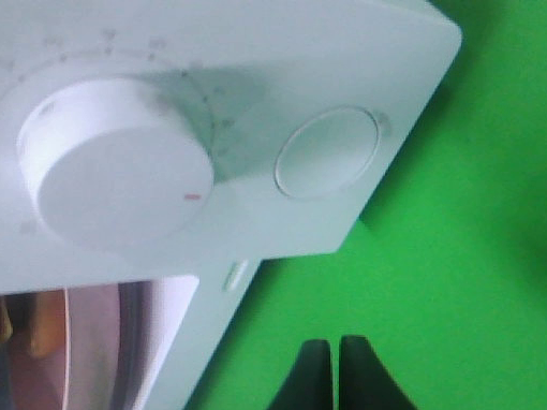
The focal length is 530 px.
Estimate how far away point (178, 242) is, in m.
0.149
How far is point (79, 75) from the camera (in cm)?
10.2
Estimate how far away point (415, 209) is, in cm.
18.8
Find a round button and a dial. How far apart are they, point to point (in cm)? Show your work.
Round button: at (324, 154), depth ≈ 14.9 cm
Dial: at (113, 156), depth ≈ 10.1 cm
Offset in the image plane ≈ 4.1 cm
Depth offset = 14.9 − 10.1 = 4.8 cm
Total distance = √(offset in the image plane² + depth offset²) = √(4.1² + 4.8²) = 6.3 cm
